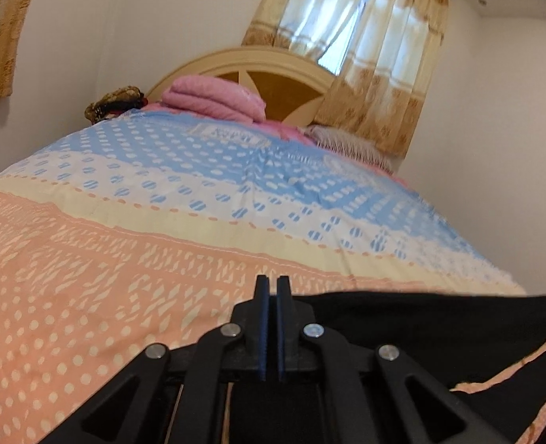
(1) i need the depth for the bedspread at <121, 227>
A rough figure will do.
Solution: approximately 0.29 m
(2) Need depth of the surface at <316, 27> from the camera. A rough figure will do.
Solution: approximately 1.32 m
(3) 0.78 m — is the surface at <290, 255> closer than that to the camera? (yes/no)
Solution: yes
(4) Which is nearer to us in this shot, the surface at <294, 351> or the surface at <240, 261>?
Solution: the surface at <294, 351>
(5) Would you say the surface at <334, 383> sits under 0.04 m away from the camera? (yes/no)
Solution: no
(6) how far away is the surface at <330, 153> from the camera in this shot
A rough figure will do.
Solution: approximately 1.30 m
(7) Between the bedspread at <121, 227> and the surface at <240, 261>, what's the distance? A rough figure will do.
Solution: approximately 0.17 m
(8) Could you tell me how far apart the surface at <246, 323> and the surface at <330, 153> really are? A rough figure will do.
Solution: approximately 1.34 m
